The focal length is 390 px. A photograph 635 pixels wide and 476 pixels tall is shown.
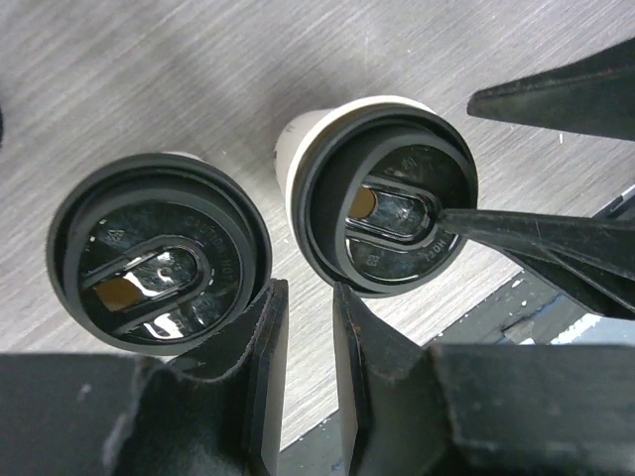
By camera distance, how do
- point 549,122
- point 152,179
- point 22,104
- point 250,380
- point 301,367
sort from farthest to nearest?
point 301,367, point 22,104, point 549,122, point 152,179, point 250,380

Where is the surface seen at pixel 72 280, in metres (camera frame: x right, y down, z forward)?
(-0.089, 0.015, 0.140)

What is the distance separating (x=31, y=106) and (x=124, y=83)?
0.053 meters

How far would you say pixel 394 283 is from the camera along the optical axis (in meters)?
0.177

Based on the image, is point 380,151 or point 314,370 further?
point 314,370

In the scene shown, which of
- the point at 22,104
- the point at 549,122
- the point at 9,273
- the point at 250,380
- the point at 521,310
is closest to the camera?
the point at 250,380

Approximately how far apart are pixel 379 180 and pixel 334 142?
0.93 inches

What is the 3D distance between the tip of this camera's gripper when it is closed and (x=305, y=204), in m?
0.036

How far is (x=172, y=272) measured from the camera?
156 millimetres

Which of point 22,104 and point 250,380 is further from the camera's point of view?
point 22,104

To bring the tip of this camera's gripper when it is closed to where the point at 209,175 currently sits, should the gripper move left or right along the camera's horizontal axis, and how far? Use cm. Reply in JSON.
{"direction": "left", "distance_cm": 4.0}

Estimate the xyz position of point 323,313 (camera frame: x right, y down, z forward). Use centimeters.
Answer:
(0.5, 6.2, 32.9)

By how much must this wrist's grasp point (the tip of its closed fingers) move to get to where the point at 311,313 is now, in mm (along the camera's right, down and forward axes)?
(-3, 43, 176)

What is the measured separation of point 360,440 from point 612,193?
1.379ft

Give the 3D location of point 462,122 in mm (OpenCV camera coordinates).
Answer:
(112, -92, 302)

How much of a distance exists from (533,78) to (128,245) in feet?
0.552

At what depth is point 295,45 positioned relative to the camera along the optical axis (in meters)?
0.249

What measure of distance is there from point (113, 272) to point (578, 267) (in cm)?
17.5

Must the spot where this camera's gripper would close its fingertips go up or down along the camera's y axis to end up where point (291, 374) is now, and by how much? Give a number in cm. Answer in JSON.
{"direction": "down", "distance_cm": 10.0}

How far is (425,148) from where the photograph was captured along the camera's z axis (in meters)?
0.157

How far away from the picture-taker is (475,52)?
284 mm

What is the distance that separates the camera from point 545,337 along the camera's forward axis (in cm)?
41.2

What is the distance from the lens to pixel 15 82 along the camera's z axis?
0.216 meters

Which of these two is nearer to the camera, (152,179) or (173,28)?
(152,179)

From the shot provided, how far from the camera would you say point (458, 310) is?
37.1cm

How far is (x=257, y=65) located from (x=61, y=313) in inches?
8.47

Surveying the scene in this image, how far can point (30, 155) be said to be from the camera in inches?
9.05
